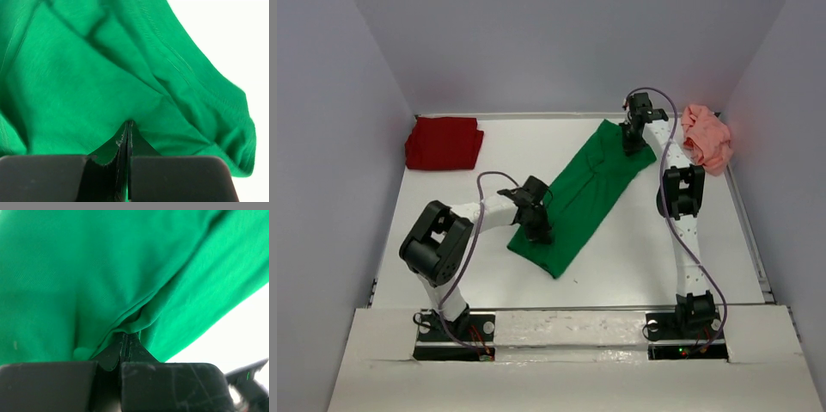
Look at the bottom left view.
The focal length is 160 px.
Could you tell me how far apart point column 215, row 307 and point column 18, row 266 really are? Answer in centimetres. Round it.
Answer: 18 cm
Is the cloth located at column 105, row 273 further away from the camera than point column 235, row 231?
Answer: no
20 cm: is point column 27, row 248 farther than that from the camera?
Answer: no
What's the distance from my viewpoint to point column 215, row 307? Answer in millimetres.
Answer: 179 mm
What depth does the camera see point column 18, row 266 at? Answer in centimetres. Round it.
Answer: 9 cm
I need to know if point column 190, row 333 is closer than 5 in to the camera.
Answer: no
